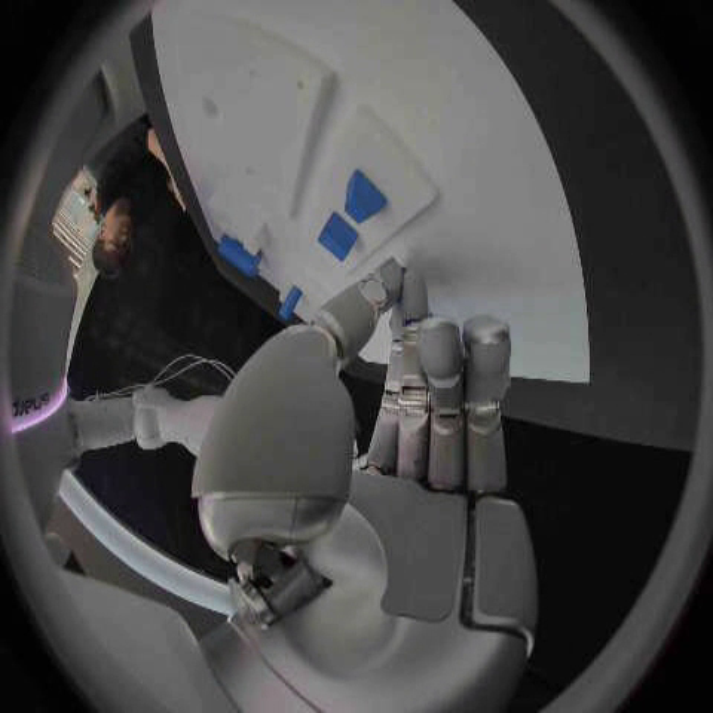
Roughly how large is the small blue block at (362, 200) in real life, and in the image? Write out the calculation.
Actual size ~ 1.7 cm
Endpoints: (348, 185), (374, 213)
Size in pixels = sqrt((374 - 348)**2 + (213 - 185)**2) = 38 px
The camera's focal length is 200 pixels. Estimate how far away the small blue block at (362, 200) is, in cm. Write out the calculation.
Distance = focal length * actual size / size in pixels = 200 * 1.7 / 38 = 8.9 cm
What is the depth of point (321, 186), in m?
0.107
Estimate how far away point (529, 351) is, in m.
0.128
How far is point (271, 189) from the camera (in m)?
0.129
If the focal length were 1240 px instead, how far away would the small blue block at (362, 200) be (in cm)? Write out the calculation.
Distance = focal length * actual size / size in pixels = 1240 * 1.7 / 38 = 55.5 cm
